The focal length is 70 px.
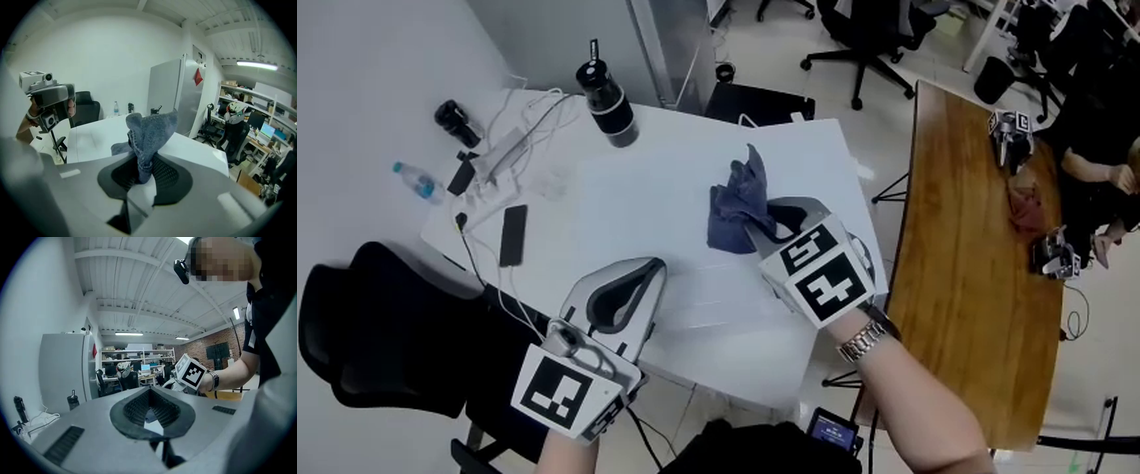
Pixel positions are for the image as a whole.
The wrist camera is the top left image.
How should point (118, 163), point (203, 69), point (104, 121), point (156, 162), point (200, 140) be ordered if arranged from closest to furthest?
point (118, 163) < point (156, 162) < point (104, 121) < point (203, 69) < point (200, 140)

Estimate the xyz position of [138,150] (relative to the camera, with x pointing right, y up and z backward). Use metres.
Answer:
(-0.012, -0.044, -0.088)

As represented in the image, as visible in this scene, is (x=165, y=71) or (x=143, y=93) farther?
(x=143, y=93)

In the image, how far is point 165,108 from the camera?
739mm

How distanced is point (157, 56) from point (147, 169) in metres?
1.341

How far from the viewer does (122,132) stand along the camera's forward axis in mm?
217

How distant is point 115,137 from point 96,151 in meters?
0.068

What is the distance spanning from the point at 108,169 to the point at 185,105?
0.728 metres

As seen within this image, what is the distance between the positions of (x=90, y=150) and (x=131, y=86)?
100.1cm

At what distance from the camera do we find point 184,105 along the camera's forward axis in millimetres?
622

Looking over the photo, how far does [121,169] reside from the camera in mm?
63

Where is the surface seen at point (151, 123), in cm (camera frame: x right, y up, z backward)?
(0.6, -0.7, -9.2)

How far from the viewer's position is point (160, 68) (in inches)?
27.74

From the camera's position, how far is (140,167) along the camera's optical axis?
0.086m

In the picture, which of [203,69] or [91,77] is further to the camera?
[203,69]

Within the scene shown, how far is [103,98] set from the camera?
89.8 cm

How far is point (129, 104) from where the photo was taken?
1.023 meters
